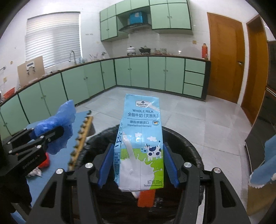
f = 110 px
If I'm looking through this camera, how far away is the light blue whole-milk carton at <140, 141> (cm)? 11.3 cm
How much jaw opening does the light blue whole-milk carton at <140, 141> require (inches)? 2.1 in
